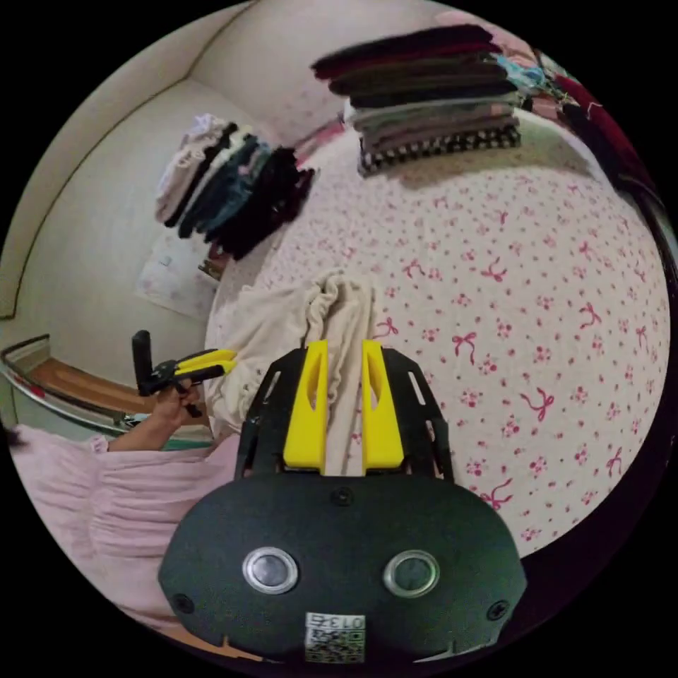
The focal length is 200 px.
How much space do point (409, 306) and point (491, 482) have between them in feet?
0.704

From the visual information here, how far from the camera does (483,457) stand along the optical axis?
14.0cm

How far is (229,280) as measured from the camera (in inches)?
28.40

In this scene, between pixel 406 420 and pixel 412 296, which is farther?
pixel 412 296

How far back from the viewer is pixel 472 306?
187 mm

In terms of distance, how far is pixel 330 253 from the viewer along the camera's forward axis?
1.171 ft

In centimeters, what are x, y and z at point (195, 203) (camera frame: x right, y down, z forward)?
(-45.0, -43.7, 42.0)

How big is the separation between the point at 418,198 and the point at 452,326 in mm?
243

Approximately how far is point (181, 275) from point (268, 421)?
89.79 inches

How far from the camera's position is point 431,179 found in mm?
264

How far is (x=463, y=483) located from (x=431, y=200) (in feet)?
1.275

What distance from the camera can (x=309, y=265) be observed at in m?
0.388

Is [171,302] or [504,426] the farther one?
[171,302]

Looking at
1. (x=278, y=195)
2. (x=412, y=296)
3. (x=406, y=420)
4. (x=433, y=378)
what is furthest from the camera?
(x=278, y=195)

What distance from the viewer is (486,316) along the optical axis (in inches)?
6.90

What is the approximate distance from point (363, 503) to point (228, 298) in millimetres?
775

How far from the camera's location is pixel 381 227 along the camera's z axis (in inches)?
11.78

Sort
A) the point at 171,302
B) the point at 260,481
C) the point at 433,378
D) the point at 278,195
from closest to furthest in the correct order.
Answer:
the point at 260,481 < the point at 433,378 < the point at 278,195 < the point at 171,302

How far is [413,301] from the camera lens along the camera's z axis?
0.232 metres

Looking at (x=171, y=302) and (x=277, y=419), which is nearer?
(x=277, y=419)

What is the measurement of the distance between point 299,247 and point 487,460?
1.698ft

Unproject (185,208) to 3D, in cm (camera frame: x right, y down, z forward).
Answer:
(-50.1, -43.8, 43.1)

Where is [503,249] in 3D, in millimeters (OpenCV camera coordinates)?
(196, -114, 174)
